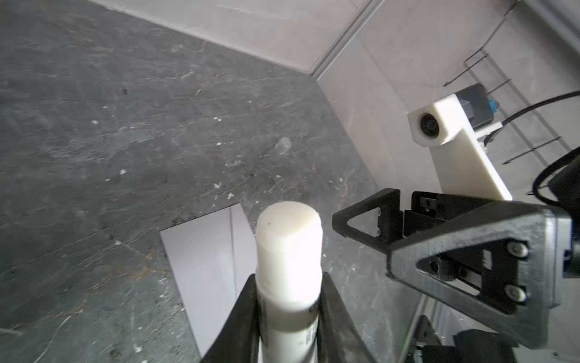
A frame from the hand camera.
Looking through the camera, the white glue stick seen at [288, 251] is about 6.1 cm away.
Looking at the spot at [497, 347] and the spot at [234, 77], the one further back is the spot at [234, 77].
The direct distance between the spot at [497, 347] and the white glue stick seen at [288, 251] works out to 44.9 cm.
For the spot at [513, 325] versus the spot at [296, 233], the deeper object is the spot at [513, 325].
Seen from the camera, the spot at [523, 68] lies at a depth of 45.4 cm.
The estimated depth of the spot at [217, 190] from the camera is 30.3 cm.
